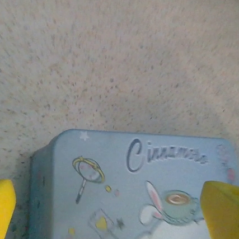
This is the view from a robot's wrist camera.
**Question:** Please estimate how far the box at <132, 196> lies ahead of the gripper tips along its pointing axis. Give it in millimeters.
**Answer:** 31

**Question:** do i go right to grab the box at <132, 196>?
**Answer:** yes

